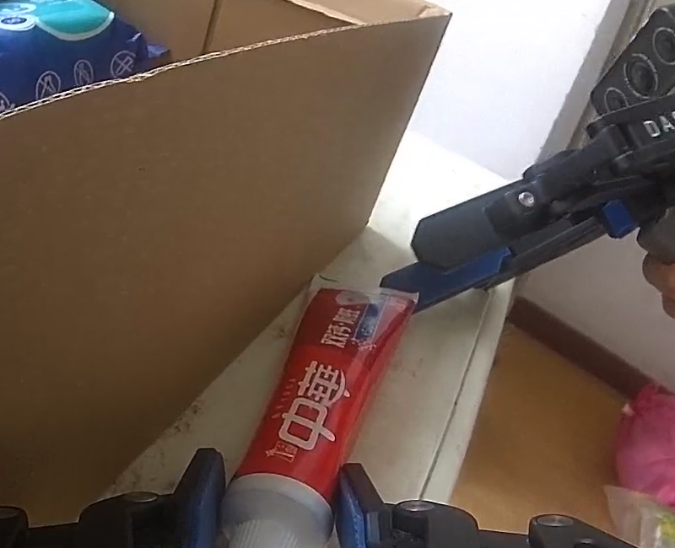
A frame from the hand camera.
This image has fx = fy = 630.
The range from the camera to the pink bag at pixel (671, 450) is 1.05 meters.
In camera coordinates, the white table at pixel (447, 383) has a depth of 0.28 meters.
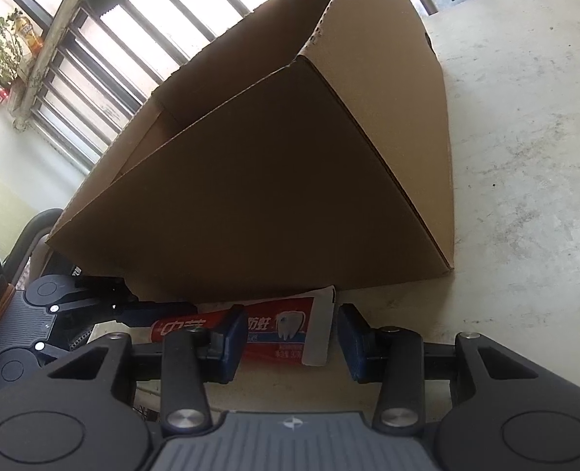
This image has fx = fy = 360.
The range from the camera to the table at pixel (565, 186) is 0.11 meters.
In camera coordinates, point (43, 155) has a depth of 1.29 meters.
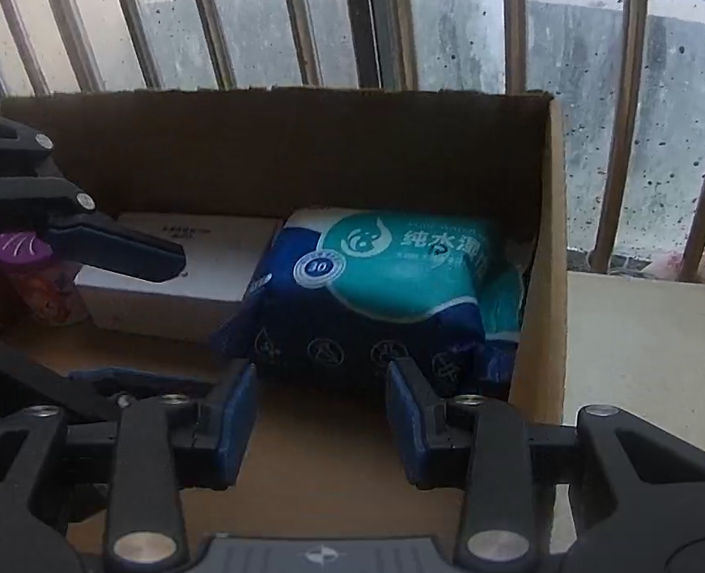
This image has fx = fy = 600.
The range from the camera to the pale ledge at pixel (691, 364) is 0.23 meters.
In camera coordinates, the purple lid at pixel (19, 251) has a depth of 0.26 meters.
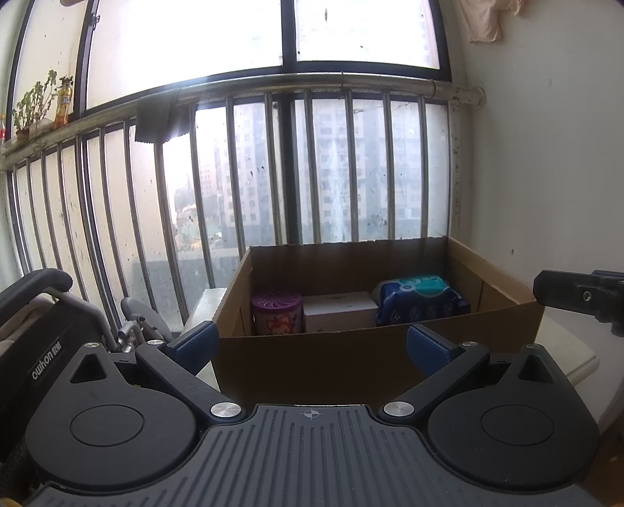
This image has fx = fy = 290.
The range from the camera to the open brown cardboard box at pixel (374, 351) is 0.18 meters.
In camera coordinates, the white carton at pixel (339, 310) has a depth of 0.34 meters.
